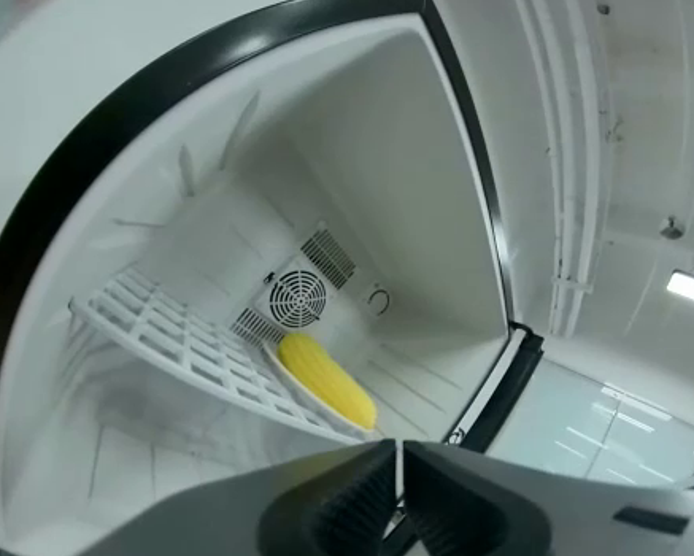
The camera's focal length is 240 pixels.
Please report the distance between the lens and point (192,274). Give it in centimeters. 26.7 centimeters
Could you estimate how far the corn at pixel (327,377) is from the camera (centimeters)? 25.0 centimeters
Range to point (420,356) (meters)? 0.354 meters
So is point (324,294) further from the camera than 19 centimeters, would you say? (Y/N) Y
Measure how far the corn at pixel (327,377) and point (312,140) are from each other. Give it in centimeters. 26.1 centimeters
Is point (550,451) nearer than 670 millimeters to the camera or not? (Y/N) N
